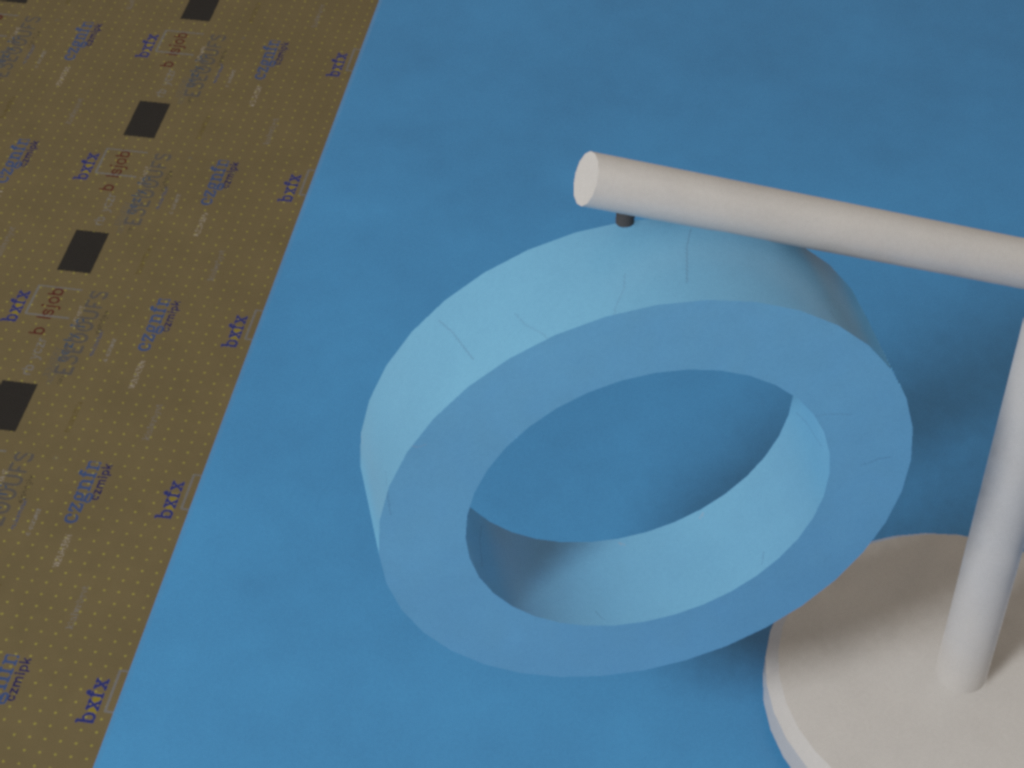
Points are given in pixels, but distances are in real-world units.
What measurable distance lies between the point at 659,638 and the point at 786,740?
0.275 ft

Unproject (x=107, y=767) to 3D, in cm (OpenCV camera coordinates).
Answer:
(-10.4, 9.8, 50.6)

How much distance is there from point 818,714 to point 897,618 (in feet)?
0.129

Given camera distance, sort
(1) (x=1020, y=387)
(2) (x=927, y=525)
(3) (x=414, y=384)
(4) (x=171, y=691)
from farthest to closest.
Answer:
(2) (x=927, y=525) → (4) (x=171, y=691) → (1) (x=1020, y=387) → (3) (x=414, y=384)

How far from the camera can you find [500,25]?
2.423ft

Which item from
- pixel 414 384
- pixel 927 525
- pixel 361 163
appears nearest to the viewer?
pixel 414 384

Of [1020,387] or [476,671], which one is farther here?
[476,671]

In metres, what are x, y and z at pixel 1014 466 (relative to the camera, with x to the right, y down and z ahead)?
(0.113, 0.019, 0.446)

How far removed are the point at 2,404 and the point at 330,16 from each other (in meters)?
0.690

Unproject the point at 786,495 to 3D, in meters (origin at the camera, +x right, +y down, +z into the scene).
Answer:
(0.059, 0.024, 0.424)

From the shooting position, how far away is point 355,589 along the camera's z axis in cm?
54.7

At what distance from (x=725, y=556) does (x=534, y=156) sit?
280 mm

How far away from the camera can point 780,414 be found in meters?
0.595

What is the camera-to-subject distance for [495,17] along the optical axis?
0.742 metres

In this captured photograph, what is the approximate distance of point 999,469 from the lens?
17.70 inches

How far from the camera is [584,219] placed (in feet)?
2.164

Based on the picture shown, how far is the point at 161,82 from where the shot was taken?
221.8cm

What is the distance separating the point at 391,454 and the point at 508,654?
6.7 cm

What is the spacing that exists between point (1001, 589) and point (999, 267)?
10.7 centimetres

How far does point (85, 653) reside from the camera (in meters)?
1.653

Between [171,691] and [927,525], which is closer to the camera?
[171,691]

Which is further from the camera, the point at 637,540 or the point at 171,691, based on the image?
the point at 171,691

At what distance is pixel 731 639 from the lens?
0.439m
